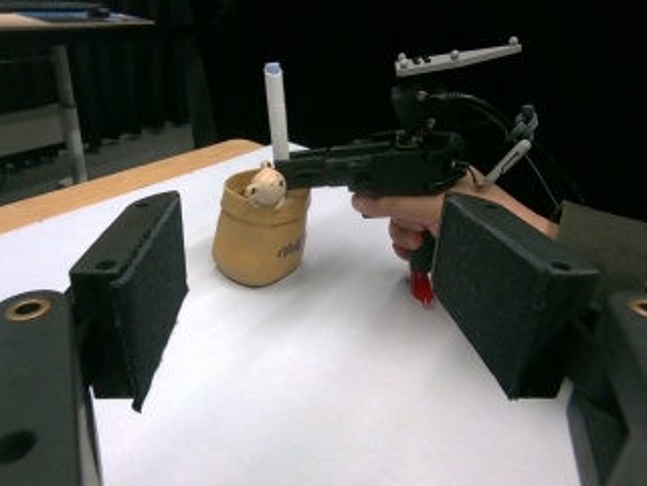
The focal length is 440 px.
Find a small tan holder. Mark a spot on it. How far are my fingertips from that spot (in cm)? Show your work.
Where the fingertips would meet: pixel (317, 251), depth ≈ 11.2 cm
Small tan holder: pixel (259, 237), depth ≈ 35.2 cm
Ahead = object depth − fingertip depth = 35.2 − 11.2 = 24.0 cm
Right of the fingertips ≈ -2.5 cm
Down from the fingertips ≈ -0.7 cm
Distance = √(ahead² + right² + down²) = √(24.0² + (-2.5)² + (-0.7)²) = 24.1 cm
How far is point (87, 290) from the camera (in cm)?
7.6
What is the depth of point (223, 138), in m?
1.626
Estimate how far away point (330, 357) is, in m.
0.310
